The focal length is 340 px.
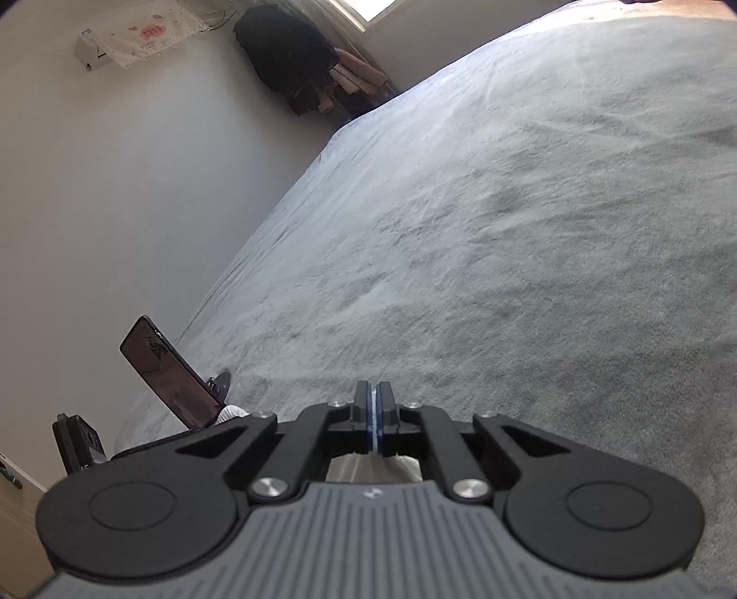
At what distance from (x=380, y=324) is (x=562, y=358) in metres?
0.15

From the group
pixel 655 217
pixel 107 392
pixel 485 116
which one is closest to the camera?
pixel 655 217

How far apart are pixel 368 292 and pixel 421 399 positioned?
14.8 cm

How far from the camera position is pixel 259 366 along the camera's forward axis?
0.39 meters

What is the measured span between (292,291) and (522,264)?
0.34 metres

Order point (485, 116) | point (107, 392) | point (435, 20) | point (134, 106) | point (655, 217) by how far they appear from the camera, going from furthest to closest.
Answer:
1. point (435, 20)
2. point (134, 106)
3. point (107, 392)
4. point (485, 116)
5. point (655, 217)

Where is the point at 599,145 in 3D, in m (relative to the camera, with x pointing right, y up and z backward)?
(0.189, 0.133, -0.214)

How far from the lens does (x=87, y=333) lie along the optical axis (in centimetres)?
114.4

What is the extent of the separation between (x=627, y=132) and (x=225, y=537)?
0.33m

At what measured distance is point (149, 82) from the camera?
140.9cm

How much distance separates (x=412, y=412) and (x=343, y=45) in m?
2.71

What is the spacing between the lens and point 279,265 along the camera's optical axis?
644mm

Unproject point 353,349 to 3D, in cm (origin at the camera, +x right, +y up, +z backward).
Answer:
(-1.3, -3.5, -27.6)

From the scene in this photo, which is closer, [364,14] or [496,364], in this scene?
[496,364]

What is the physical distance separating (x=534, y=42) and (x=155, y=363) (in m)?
1.00

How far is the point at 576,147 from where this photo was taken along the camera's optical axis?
0.23 meters

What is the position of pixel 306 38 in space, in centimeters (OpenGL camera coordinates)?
(-44.1, 183.4, -178.9)

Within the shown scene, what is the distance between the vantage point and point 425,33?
178.7 centimetres

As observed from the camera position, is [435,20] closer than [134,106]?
No

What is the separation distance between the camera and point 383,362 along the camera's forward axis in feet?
0.79

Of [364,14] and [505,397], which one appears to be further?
[364,14]

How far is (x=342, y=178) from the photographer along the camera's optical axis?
810 mm

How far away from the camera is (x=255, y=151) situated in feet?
6.42
